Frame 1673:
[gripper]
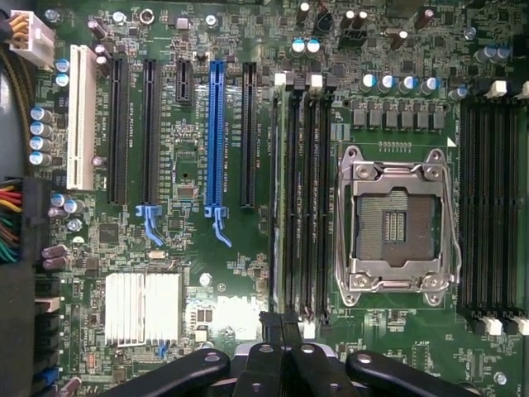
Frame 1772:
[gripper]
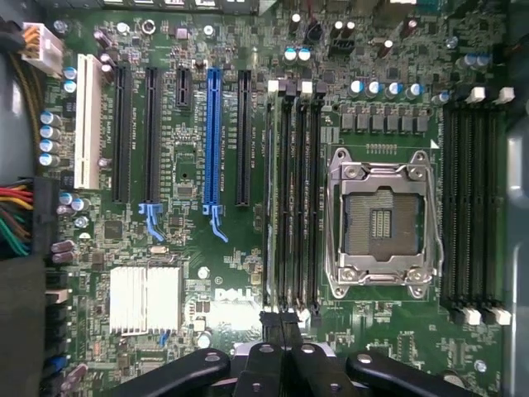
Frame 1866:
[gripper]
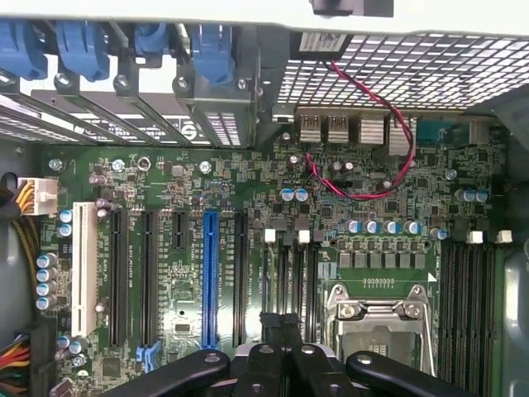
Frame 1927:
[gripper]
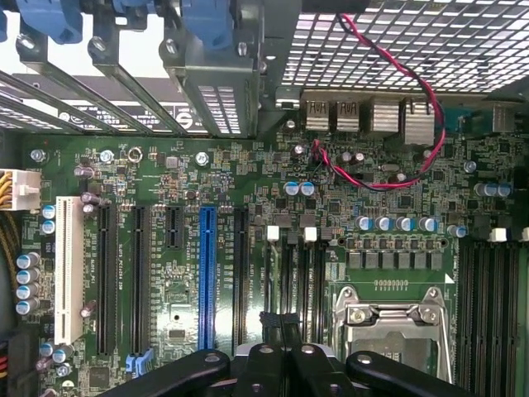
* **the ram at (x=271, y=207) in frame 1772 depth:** 225 millimeters
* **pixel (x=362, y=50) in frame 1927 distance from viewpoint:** 126 millimeters
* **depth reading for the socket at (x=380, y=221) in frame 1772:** 227 millimeters
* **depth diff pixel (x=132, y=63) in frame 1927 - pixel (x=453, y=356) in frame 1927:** -112 millimeters
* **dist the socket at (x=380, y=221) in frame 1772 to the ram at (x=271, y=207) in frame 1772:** 77 millimeters
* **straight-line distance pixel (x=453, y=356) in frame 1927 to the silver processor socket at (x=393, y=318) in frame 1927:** 52 millimeters
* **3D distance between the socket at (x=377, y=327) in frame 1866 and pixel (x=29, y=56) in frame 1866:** 238 millimeters
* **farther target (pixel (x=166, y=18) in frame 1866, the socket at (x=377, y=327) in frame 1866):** The socket at (x=377, y=327) in frame 1866
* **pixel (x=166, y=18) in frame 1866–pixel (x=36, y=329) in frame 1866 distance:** 215 millimeters
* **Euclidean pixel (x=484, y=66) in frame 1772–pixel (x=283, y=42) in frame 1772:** 145 millimeters
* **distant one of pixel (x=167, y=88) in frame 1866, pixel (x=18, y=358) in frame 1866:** Pixel (x=18, y=358) in frame 1866
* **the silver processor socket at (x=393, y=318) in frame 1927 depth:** 203 millimeters
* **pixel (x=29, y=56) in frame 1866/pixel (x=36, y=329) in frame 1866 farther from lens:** Pixel (x=36, y=329) in frame 1866
